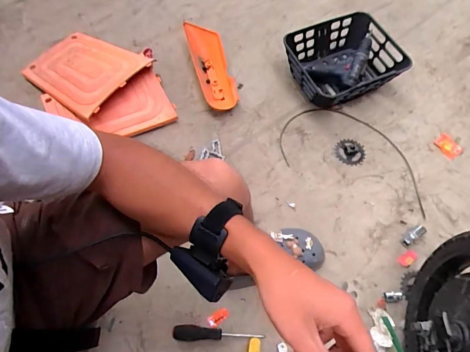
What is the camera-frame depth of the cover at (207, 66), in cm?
108.8
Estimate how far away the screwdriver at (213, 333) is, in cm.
75.2
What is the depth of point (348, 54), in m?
1.010
